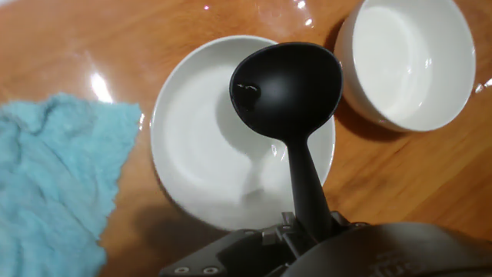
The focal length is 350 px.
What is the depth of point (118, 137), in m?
0.359
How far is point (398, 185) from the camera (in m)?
0.485
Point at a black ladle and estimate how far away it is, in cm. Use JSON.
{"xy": [287, 79], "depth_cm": 23.5}
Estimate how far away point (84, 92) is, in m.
0.352
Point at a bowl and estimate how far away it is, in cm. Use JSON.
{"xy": [405, 47], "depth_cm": 47.4}
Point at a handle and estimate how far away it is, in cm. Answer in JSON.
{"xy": [313, 215], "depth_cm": 15.2}
